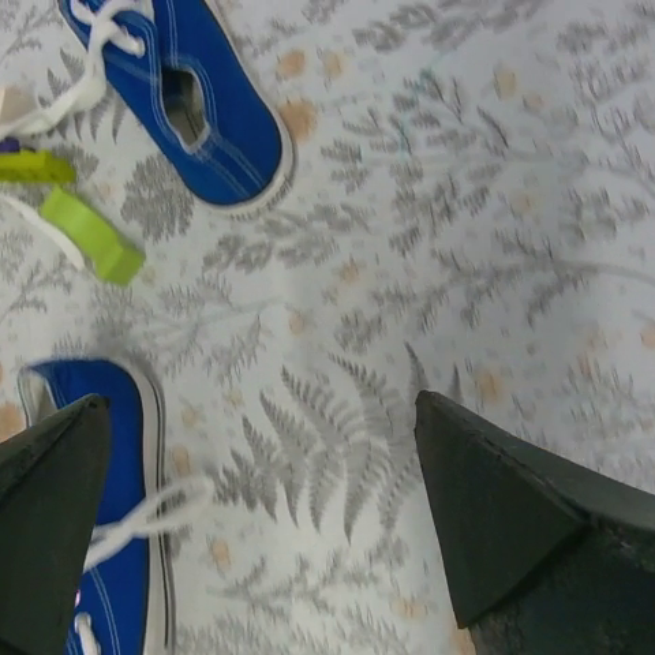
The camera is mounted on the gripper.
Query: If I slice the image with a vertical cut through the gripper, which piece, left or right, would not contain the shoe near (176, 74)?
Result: right
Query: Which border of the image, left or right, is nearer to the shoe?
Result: left
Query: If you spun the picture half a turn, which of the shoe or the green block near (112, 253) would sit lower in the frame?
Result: the shoe
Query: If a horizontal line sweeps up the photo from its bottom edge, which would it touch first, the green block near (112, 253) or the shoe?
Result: the green block
